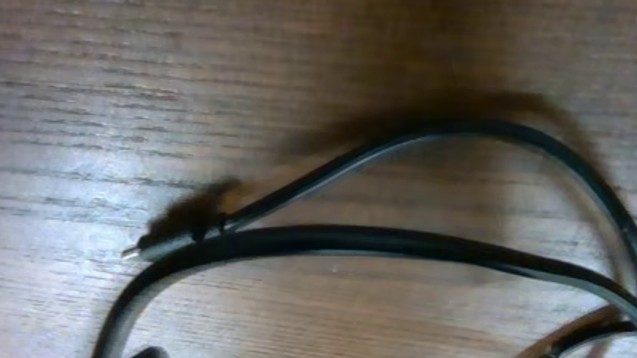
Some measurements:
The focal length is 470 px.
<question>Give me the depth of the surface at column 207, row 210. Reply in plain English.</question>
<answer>Around 10.6 centimetres.</answer>
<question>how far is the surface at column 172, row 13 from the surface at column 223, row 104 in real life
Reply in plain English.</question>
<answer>That's roughly 1.7 centimetres.</answer>
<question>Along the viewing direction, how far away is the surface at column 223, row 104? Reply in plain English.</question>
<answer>Approximately 9.1 centimetres.</answer>
